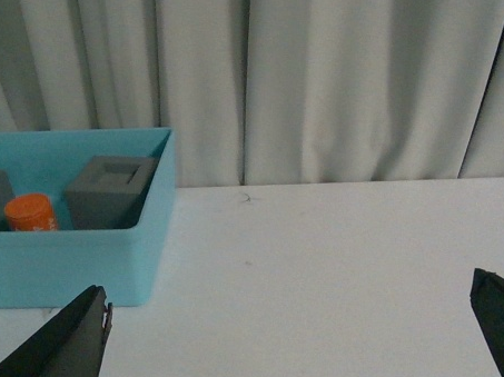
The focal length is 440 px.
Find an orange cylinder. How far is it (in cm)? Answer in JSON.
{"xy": [28, 212], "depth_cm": 45.8}
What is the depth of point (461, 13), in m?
0.518
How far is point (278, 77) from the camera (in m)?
0.557
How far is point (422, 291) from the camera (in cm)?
47.0
